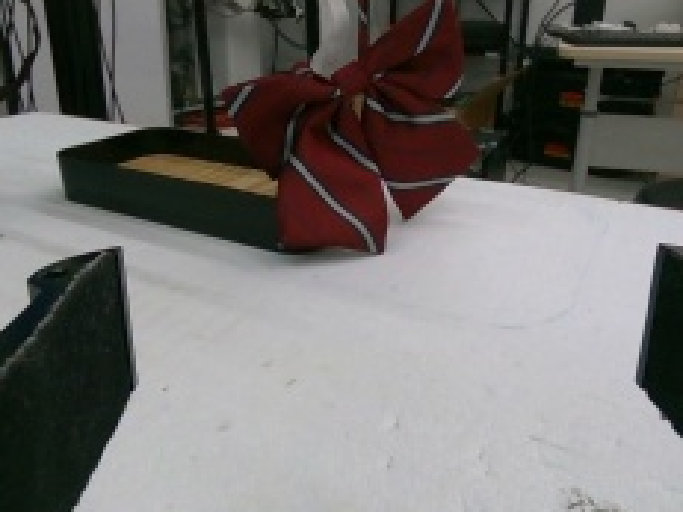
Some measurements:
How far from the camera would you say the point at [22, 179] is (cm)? ~45.9 centimeters.
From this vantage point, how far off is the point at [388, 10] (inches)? ~129.8 inches.
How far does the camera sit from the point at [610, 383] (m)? ~0.234 meters.
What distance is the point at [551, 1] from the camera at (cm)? ~292.5 centimeters.
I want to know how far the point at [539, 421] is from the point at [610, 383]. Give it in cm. ~3.9 centimeters.
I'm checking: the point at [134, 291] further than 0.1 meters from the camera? Yes.
